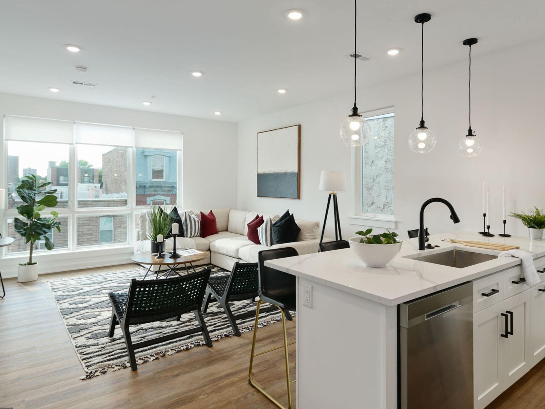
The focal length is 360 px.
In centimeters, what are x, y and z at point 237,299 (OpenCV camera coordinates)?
(-32, 90, 348)

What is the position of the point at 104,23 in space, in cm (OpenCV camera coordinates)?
(-135, -147, 297)

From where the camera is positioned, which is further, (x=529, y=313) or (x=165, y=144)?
(x=165, y=144)

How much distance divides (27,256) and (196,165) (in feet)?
9.85

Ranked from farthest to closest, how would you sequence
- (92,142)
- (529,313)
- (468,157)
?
(92,142) > (468,157) > (529,313)

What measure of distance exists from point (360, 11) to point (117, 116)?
16.0ft

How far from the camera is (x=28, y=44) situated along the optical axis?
3.45 meters

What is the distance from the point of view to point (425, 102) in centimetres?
394

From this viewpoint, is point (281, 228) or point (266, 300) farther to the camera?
point (281, 228)

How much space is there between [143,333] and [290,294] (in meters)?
1.66

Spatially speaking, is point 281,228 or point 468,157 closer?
point 468,157

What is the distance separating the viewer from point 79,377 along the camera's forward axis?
8.83ft

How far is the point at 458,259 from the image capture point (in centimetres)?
272

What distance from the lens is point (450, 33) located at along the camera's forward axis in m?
2.96

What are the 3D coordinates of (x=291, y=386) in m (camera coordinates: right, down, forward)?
(0.14, 1.23, 2.48)

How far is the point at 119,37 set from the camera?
10.6 ft

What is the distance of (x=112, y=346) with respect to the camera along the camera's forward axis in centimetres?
317

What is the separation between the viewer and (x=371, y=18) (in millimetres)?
2748

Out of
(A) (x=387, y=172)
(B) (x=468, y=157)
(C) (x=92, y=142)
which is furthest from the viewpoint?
(C) (x=92, y=142)

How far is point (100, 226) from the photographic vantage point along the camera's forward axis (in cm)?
630

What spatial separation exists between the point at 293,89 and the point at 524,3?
9.24ft

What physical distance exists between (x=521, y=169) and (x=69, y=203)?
624cm

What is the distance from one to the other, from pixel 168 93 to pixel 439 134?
3660 millimetres
